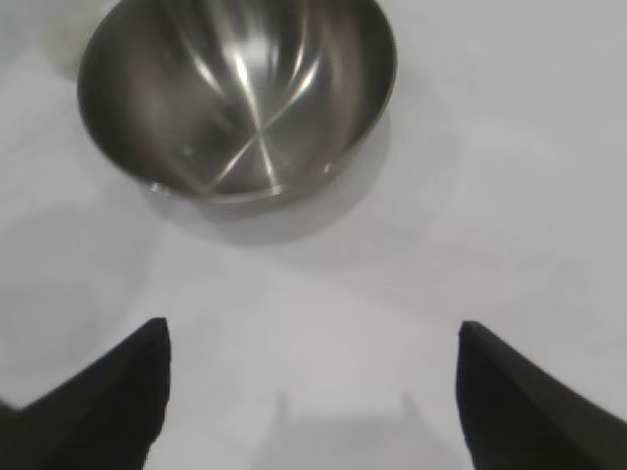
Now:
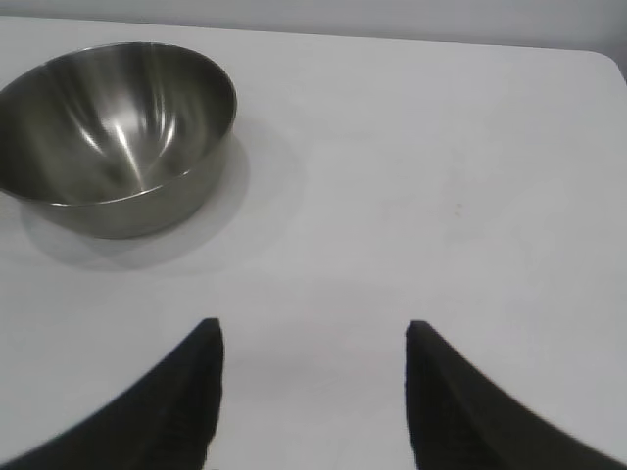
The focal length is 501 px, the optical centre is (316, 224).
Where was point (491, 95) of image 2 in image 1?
out of view
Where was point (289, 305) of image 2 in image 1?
[399, 339]
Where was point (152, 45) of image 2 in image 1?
out of view
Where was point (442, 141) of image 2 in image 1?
out of view
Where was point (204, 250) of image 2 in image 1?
[316, 238]
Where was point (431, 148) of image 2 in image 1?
out of view
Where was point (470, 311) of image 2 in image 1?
out of view
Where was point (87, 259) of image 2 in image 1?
[193, 220]
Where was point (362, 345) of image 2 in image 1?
hidden
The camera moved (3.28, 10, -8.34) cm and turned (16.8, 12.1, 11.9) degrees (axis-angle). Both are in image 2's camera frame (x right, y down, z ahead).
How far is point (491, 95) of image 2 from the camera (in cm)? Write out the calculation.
In image 1: out of view, so can't triangulate
Depth ≈ 56.0 cm
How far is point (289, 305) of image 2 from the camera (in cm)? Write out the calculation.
In image 1: (399, 339)
Lens distortion: small
With the camera's turn undone = (399, 339) rotated by (-16.8, -12.1, -11.9) degrees = (336, 494)
Disparity in y = 494 - 305 = 189 px
Pixels from centre = 494 - 224 = 270 px
Depth = (focal length · move down - pixels from centre · move ahead) / disparity = (501 · 10 - 270 · (-8.34)) / 189 = (5010 - (-2251.8)) / 189 = 7261.8 / 189 = 38.4 cm
